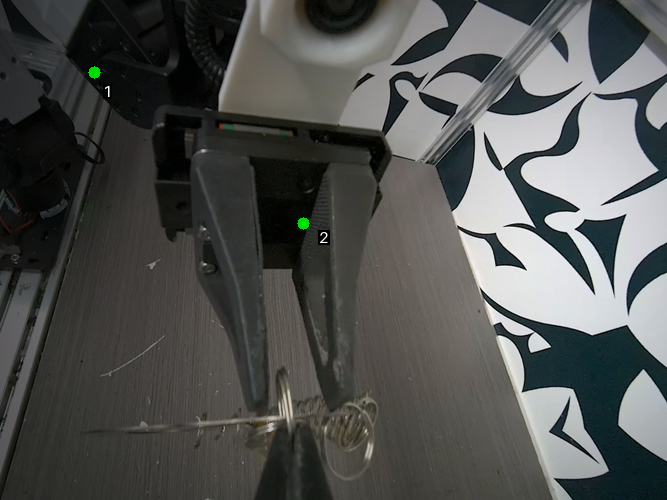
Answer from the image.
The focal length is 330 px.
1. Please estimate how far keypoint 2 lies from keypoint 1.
0.172 m
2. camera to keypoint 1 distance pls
0.195 m
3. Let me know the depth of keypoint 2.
0.156 m
